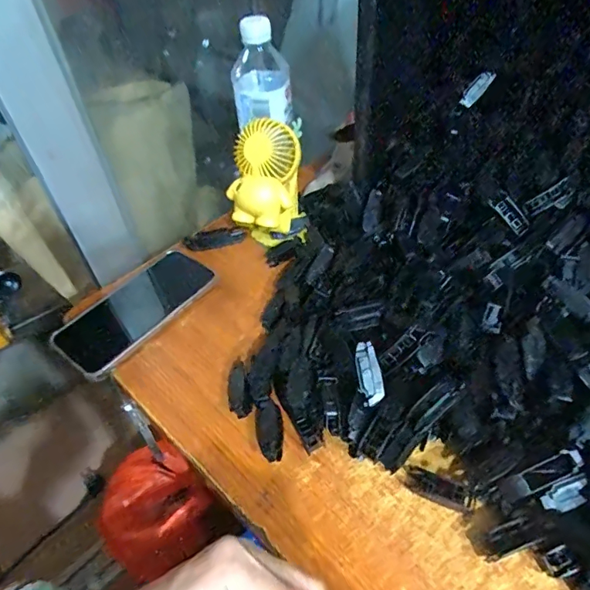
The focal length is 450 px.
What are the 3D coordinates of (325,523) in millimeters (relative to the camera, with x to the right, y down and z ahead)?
(22, 165, 325)

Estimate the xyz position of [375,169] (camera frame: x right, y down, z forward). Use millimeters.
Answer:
(90, -140, 501)

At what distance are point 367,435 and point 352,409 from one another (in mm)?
23

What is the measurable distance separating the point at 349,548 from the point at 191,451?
14.3 cm

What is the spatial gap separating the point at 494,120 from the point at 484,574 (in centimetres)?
44.7

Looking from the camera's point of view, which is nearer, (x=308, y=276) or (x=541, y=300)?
(x=541, y=300)

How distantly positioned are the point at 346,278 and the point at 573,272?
0.20 meters

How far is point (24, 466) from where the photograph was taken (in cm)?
101.3

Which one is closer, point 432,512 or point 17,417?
point 432,512

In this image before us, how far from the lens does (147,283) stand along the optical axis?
0.50 meters

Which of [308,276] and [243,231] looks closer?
[308,276]

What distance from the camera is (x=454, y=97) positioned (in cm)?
51.9

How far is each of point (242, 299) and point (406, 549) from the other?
0.919 feet

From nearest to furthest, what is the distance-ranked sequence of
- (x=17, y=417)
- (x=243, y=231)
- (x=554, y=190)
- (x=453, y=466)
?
(x=453, y=466) < (x=554, y=190) < (x=243, y=231) < (x=17, y=417)

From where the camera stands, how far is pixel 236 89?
1.709 ft

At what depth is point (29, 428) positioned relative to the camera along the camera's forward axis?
3.490ft

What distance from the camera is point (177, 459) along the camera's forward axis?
84.9 cm

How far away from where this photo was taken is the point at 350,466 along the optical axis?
1.160 feet

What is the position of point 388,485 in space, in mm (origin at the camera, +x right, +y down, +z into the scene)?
(71, 144, 342)

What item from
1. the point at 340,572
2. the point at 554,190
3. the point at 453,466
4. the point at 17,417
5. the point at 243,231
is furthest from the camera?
the point at 17,417

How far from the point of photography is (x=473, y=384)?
33.2 cm

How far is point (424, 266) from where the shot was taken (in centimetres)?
39.8

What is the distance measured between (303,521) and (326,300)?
0.19 m
